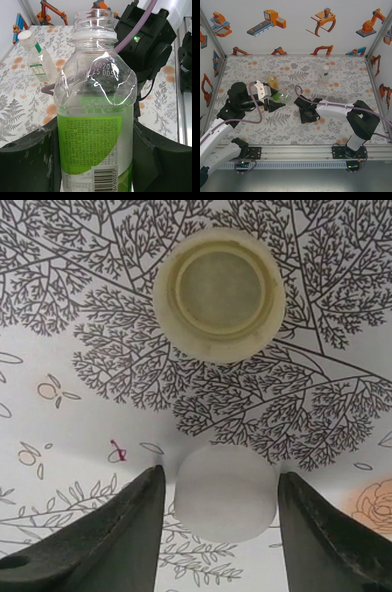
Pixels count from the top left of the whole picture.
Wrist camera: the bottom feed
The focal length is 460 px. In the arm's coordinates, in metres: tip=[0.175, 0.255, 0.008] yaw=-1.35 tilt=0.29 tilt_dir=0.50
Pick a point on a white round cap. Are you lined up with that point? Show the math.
White round cap: at (225, 493)
Where the gripper would land: (219, 478)
Offset right in the image ≈ 0.003 m
Offset up in the image ≈ 0.003 m
Image right, in the arm's axes = (cos(yaw), sin(yaw)) = (cos(-1.35), sin(-1.35)) = (0.219, -0.976)
Image up, in the arm's axes = (-sin(yaw), cos(yaw)) = (0.976, 0.219)
Move = offset right · image right + offset up · image up = 0.003 · (0.219, -0.976) + 0.003 · (0.976, 0.219) = (0.004, -0.002) m
Goal = tip + move = (0.175, 0.255) + (0.004, -0.002) = (0.179, 0.253) m
Distance to move = √(0.004² + (-0.002)²) = 0.004 m
Lined up (within 0.02 m)? 0.004 < 0.02, so yes
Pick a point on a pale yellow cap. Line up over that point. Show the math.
Pale yellow cap: at (223, 297)
Where the gripper would land: (219, 478)
Offset right in the image ≈ 0.001 m
Offset up in the image ≈ 0.060 m
Image right, in the arm's axes = (cos(yaw), sin(yaw)) = (cos(-1.35), sin(-1.35)) = (0.219, -0.976)
Image up, in the arm's axes = (-sin(yaw), cos(yaw)) = (0.976, 0.219)
Move = offset right · image right + offset up · image up = 0.001 · (0.219, -0.976) + 0.060 · (0.976, 0.219) = (0.059, 0.012) m
Goal = tip + move = (0.175, 0.255) + (0.059, 0.012) = (0.234, 0.267) m
Distance to move = √(0.059² + 0.012²) = 0.060 m
Already lined up (within 0.02 m)? 0.060 ≥ 0.02, so no
